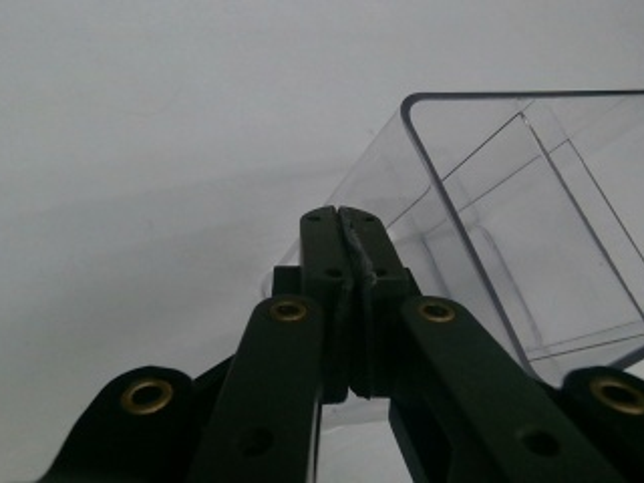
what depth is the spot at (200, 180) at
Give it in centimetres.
17.5 cm.
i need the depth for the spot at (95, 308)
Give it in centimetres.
That's 14.1 cm.
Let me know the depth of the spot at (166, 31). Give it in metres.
The depth is 0.200 m.
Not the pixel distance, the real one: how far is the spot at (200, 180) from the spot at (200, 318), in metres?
It's about 0.057 m.
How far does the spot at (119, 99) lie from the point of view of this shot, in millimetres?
About 176 mm from the camera.
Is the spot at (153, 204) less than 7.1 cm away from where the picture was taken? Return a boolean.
false
